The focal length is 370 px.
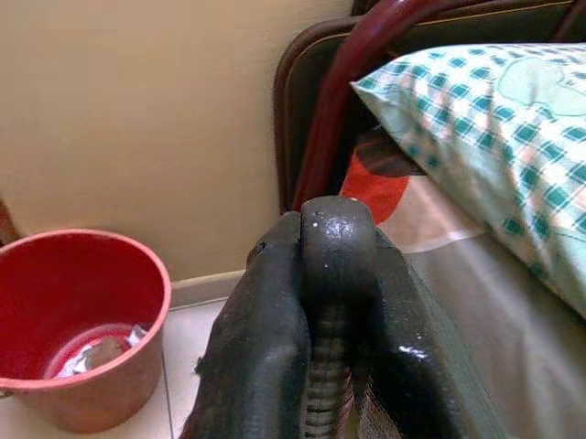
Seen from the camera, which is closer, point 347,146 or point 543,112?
point 543,112

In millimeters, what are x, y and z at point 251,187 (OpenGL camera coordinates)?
(-84, 52, -698)

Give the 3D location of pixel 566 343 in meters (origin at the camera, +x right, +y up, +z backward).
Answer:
(0.211, -0.100, -0.292)

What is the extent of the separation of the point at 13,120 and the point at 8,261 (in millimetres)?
239

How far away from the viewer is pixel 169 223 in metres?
0.701

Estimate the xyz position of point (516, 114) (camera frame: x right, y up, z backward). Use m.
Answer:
(0.190, 0.088, -0.321)

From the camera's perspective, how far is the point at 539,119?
30.8cm

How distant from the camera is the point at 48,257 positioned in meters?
0.637

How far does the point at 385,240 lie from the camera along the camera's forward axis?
0.081 m

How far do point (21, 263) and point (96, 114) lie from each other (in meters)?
0.295

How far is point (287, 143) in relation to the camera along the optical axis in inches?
23.23

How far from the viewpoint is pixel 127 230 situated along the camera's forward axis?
68.5cm

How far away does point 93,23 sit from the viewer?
0.449 meters

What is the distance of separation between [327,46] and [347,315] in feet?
1.617

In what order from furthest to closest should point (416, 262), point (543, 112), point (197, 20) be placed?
1. point (197, 20)
2. point (416, 262)
3. point (543, 112)

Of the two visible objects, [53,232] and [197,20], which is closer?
[197,20]

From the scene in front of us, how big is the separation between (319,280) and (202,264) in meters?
0.778

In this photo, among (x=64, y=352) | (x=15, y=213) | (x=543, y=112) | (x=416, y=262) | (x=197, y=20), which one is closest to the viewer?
(x=543, y=112)

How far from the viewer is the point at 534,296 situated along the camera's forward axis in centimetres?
31.4

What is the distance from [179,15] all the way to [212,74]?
0.087m

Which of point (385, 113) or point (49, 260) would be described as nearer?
point (385, 113)

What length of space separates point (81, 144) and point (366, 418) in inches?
23.69

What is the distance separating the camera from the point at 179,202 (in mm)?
672
